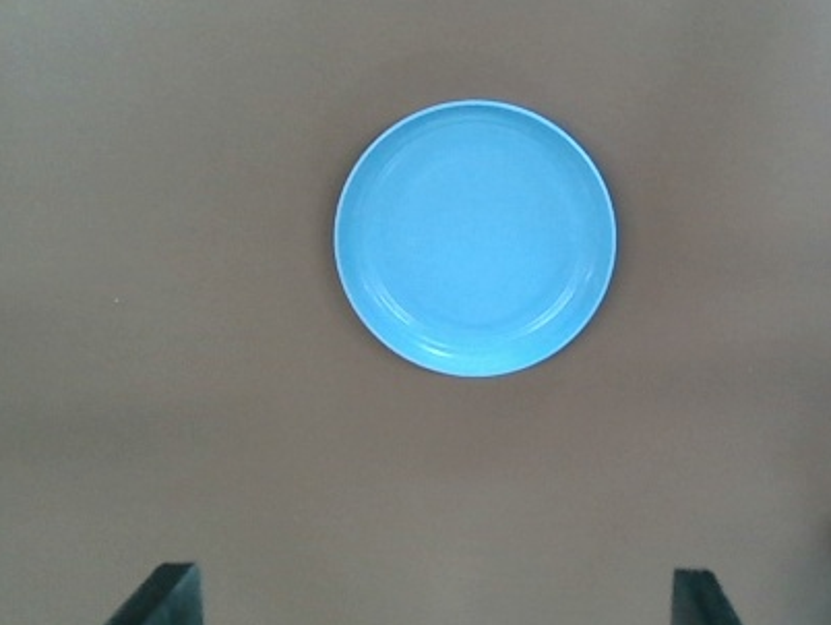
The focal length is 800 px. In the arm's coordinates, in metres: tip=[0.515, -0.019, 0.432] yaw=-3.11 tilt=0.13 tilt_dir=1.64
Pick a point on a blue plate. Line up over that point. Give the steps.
Blue plate: at (476, 220)
Where the gripper would land: (472, 234)
Gap right in the picture ≈ 0.003 m
Gap up in the picture ≈ 0.010 m
Picture right, in the arm's axes = (cos(yaw), sin(yaw)) = (cos(-3.11), sin(-3.11)) = (-1.000, -0.032)
Picture up, in the arm's axes = (-sin(yaw), cos(yaw)) = (0.032, -1.000)
Move = gap right · picture right + gap up · picture up = 0.003 · (-1.000, -0.032) + 0.010 · (0.032, -1.000) = (-0.003, -0.010) m
Goal = tip + move = (0.515, -0.019) + (-0.003, -0.010) = (0.512, -0.029) m
Length of the move = √((-0.003)² + (-0.010)²) = 0.010 m
Lined up before the move (within 0.02 m)? 0.010 < 0.02, so yes
